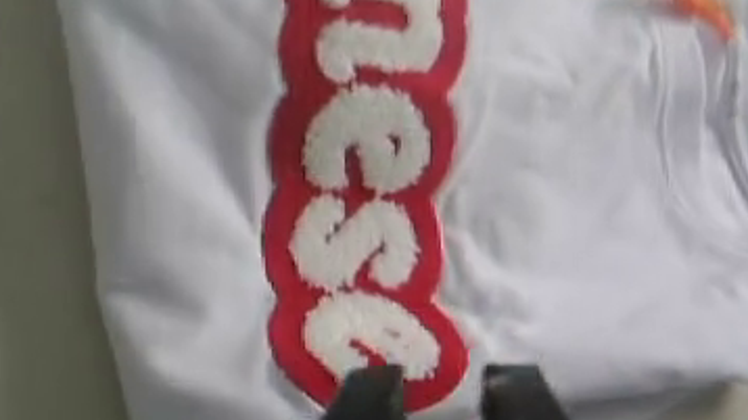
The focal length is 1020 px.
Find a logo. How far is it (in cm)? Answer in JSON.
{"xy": [364, 195], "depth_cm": 35.5}
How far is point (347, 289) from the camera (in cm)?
35.2
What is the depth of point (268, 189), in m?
0.339
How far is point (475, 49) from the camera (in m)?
0.364
